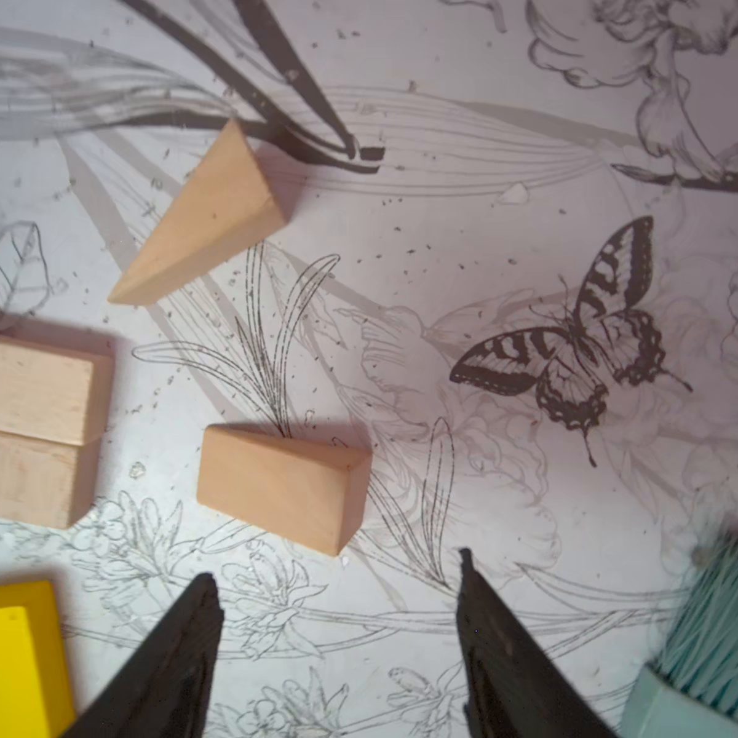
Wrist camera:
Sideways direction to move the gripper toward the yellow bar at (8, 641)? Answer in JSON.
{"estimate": "left"}

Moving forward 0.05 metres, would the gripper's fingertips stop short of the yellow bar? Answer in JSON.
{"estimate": false}

